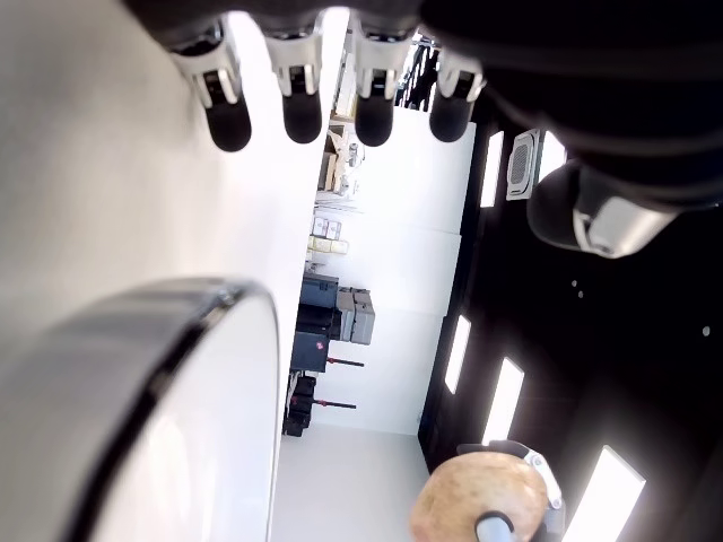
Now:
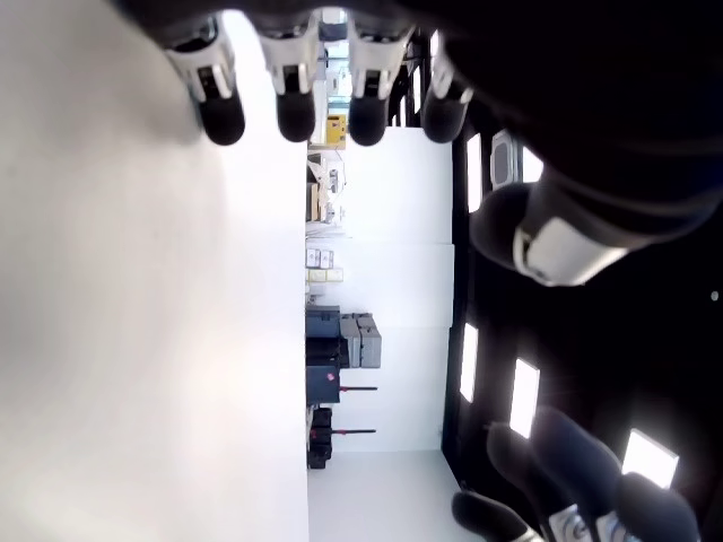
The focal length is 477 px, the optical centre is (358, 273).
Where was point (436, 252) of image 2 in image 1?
[441, 240]
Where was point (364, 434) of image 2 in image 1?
[344, 408]
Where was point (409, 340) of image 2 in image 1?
[402, 322]
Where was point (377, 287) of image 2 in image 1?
[379, 265]
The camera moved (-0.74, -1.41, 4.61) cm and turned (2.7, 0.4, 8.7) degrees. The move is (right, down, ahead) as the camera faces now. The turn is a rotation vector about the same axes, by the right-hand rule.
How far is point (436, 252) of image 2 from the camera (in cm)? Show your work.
In image 1: (441, 240)
Lens distortion: small
Without the rotation = (441, 240) rotated by (-2.7, -0.4, -8.7) degrees = (433, 251)
Disparity in x = 433 - 436 = -3 px, too small to triangulate
Depth by eye ≈ 419.4 cm
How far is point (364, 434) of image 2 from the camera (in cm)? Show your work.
In image 1: (344, 408)
Lens distortion: too large to triangulate
Depth by eye ≈ 451.0 cm
